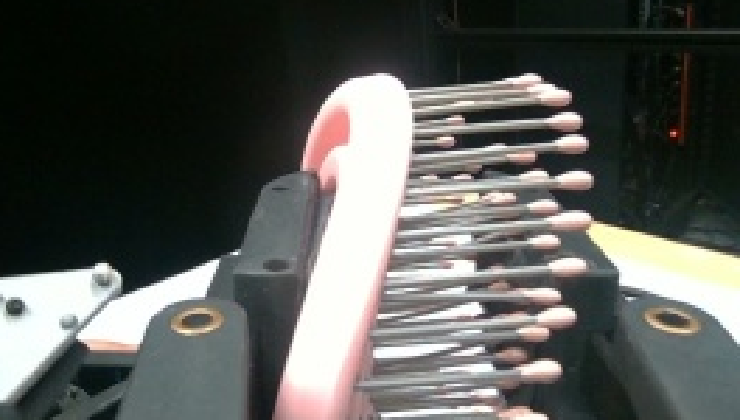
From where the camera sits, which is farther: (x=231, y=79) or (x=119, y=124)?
(x=231, y=79)

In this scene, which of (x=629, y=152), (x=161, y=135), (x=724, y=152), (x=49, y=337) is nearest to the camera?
(x=49, y=337)

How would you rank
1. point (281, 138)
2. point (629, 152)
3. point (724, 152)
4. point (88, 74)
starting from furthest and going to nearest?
point (724, 152), point (629, 152), point (281, 138), point (88, 74)

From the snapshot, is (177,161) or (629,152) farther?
(629,152)

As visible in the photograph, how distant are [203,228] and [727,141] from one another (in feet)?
5.032

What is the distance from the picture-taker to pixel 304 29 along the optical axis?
1.342 meters

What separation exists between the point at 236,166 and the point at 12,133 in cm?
44.3

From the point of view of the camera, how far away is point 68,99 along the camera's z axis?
1058 millimetres

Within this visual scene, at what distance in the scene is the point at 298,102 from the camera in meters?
1.379

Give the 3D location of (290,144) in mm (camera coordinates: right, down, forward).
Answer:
(-185, -152, 1391)

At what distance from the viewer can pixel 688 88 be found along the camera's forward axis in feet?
6.223

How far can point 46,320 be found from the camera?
0.553 ft

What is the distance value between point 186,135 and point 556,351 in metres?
1.216

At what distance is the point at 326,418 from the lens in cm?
6.5

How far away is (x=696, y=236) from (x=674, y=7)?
2.320ft

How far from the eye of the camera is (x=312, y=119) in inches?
55.59

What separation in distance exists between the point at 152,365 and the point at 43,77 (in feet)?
3.716

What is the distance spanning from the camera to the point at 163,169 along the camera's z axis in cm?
120.7

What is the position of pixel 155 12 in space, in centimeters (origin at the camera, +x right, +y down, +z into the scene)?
(-40.6, -37.3, 111.8)

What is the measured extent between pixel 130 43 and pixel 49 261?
1.416 feet

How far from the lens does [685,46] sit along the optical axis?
1058mm

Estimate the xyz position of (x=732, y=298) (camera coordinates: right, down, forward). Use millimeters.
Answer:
(255, 62, 439)

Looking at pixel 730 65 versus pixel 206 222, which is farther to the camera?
pixel 730 65
